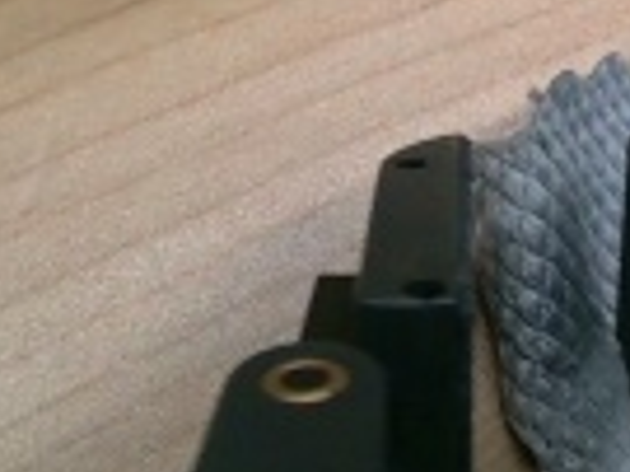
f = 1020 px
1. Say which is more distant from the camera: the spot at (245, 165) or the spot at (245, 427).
The spot at (245, 165)
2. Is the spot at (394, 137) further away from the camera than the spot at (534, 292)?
Yes
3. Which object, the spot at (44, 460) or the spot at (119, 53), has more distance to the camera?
The spot at (119, 53)
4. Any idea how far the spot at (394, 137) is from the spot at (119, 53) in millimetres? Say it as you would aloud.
Thirty-five millimetres
